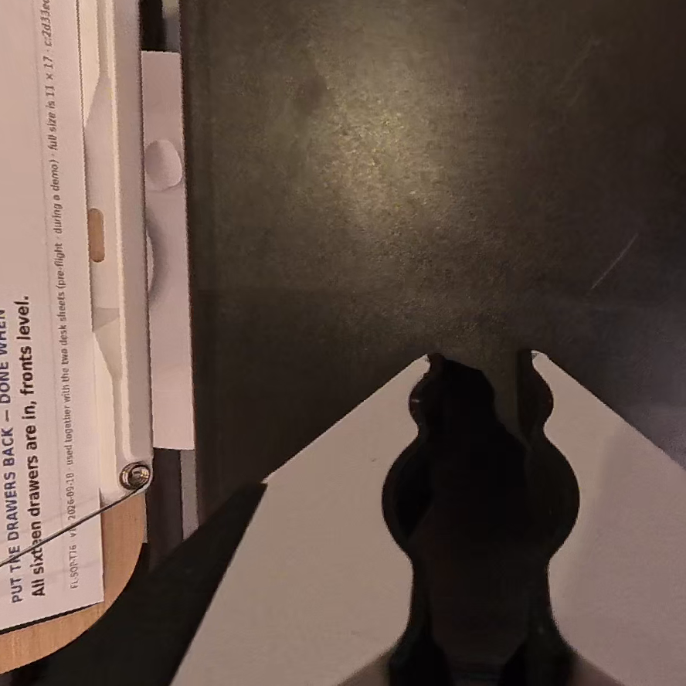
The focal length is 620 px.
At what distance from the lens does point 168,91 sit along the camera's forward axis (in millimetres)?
405

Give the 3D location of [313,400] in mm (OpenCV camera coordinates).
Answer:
(-6, 16, 166)

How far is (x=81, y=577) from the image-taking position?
277 mm

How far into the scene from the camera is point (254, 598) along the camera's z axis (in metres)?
0.078

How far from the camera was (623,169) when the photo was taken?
0.140m

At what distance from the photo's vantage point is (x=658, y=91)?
13.7cm

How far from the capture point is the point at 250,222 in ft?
0.552

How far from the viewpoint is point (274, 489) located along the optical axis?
9.7cm

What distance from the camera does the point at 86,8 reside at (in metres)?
0.269

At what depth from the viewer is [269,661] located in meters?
0.069
